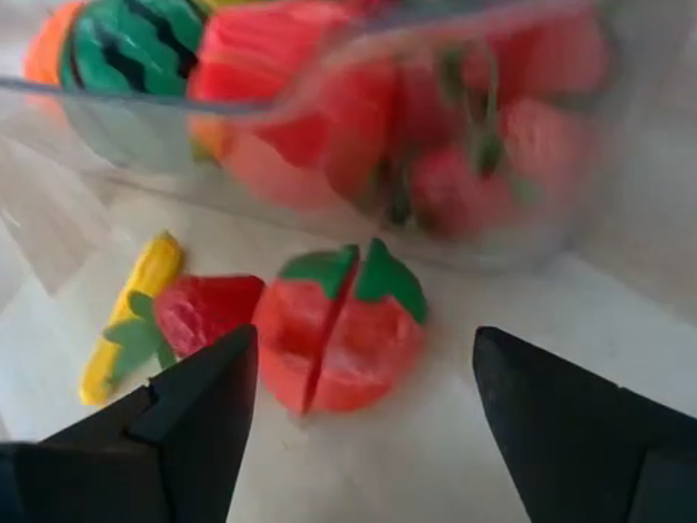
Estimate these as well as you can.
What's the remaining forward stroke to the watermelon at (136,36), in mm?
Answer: That'd be 60 mm.
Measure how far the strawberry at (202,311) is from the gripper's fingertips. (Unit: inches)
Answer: Distance is 2.2 in.
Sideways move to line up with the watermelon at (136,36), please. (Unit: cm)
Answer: 6.7 cm left or so.
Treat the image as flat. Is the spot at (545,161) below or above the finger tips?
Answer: In the image, the spot at (545,161) is above the finger tips.
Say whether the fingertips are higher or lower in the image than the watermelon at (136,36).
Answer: The fingertips are lower in the image.
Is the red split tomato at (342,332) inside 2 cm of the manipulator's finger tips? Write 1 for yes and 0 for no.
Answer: 1
